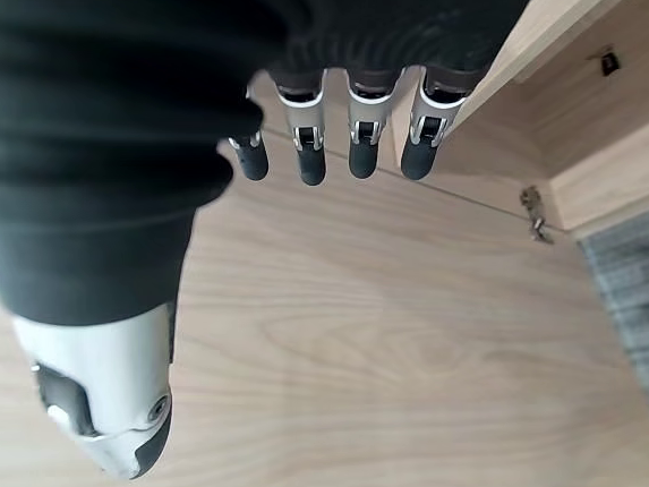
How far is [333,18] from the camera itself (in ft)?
0.199

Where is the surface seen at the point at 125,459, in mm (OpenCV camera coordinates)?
(-40, 44, 67)

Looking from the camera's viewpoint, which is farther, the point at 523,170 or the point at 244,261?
the point at 523,170

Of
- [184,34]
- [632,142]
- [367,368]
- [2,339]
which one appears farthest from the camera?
[632,142]

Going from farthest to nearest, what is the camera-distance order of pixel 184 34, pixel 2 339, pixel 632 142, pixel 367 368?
pixel 632 142 → pixel 367 368 → pixel 2 339 → pixel 184 34

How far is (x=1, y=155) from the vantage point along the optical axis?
0.133 ft

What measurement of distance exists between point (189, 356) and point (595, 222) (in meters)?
0.629

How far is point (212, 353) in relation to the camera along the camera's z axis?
0.324 m

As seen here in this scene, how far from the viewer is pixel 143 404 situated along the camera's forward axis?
64 millimetres

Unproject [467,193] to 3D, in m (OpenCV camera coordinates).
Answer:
(0.199, -0.071, 0.516)

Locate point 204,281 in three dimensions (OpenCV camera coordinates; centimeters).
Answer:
(-11.5, 3.6, 32.8)

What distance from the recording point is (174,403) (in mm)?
303

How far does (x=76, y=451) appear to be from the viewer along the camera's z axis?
0.866ft

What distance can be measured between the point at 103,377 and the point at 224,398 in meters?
0.300

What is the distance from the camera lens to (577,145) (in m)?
0.624

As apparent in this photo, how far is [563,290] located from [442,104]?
1.902 ft

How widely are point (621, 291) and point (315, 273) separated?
19.98 inches

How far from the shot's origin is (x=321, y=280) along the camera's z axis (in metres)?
0.389

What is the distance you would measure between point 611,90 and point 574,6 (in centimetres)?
38.5

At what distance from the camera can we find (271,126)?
0.393 meters

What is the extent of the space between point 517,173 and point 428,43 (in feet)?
1.930

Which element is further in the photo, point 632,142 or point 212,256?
point 632,142

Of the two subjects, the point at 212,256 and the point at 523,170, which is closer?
the point at 212,256
